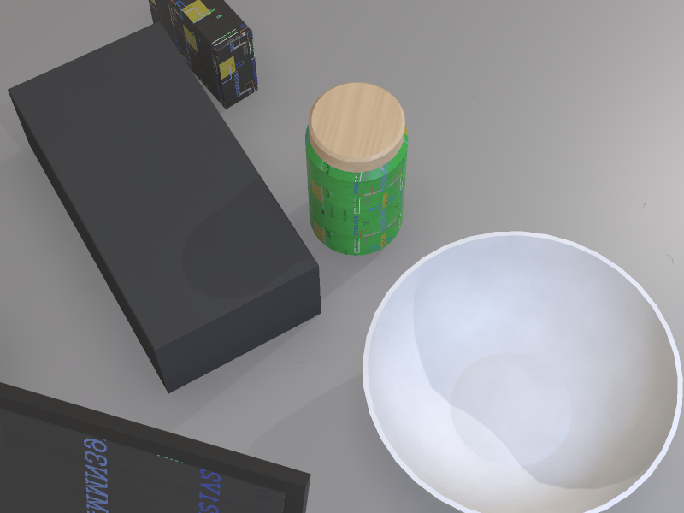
the jar at pixel (356, 168) distance to camera - 76.5 centimetres
camera depth of the spot at (640, 421) - 77.3 centimetres
the box at pixel (211, 45) to the spot at (437, 144) dist - 17.2 centimetres
estimated 3D distance, the bowl at pixel (522, 376) to the spot at (493, 219) - 11.8 centimetres
estimated depth of the bowl at pixel (522, 376) - 81.6 centimetres
the box at pixel (211, 45) distance to camera - 86.3 centimetres
depth reading for the spot at (308, 402) - 81.3 centimetres
the spot at (437, 144) z-depth - 90.5 centimetres
